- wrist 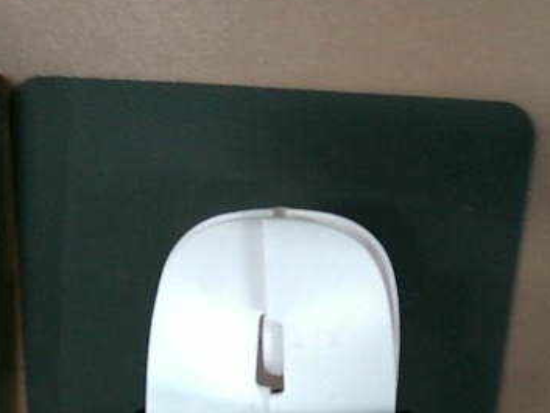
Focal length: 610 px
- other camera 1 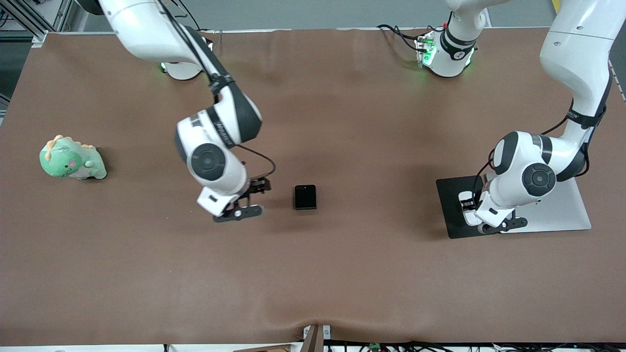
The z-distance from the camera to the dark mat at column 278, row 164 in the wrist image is 0.186 metres.
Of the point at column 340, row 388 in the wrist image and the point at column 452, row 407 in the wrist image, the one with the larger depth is the point at column 452, row 407 in the wrist image.
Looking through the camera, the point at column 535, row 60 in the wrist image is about 0.173 metres away.
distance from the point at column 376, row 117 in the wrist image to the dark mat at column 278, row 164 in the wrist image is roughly 0.033 metres
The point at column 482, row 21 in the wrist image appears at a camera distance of 0.173 metres.
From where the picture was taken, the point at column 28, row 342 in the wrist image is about 0.207 metres away.
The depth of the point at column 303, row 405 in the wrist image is 0.127 metres.
